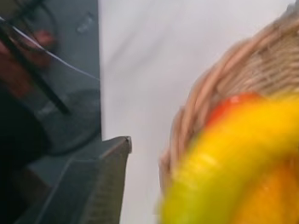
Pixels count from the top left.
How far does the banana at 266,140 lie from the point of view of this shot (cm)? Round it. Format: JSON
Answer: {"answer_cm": 11}
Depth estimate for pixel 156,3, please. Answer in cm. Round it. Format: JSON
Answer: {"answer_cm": 48}
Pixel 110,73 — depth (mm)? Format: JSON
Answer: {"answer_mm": 407}
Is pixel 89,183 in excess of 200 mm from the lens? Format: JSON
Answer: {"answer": false}
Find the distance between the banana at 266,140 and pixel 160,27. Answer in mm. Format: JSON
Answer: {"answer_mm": 340}
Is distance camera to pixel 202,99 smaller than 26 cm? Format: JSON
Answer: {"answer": true}
